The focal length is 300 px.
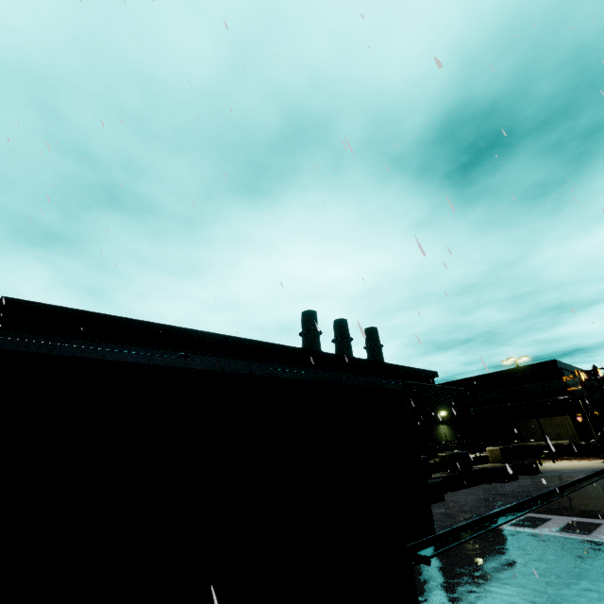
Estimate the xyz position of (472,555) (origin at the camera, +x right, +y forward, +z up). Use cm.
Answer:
(449, 796, -668)

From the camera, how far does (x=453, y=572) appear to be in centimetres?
702

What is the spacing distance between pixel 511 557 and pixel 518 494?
8.74m

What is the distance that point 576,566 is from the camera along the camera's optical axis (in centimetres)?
688

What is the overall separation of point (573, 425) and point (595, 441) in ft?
27.1

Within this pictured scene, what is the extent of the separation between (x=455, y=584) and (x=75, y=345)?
8549mm

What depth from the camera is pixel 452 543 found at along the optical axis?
8781mm

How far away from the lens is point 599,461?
2628 centimetres

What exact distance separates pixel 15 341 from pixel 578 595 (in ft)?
32.5

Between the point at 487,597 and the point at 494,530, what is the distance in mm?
5288

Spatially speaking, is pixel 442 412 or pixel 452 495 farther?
pixel 442 412

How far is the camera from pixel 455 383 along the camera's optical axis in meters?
47.4

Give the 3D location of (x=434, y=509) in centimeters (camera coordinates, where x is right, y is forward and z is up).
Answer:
(543, 1237, -848)

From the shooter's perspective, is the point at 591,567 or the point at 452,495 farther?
the point at 452,495

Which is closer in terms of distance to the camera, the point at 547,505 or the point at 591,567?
the point at 591,567

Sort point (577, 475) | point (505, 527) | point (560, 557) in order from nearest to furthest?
point (560, 557)
point (505, 527)
point (577, 475)

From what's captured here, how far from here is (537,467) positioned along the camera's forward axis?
21.4 meters

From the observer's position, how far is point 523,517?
11273mm

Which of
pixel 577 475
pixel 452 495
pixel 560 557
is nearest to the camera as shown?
pixel 560 557

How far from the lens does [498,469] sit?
18203 mm

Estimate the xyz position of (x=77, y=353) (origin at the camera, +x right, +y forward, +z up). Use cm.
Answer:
(-250, 337, -57)

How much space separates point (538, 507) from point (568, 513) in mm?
1264

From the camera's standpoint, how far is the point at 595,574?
21.2 ft
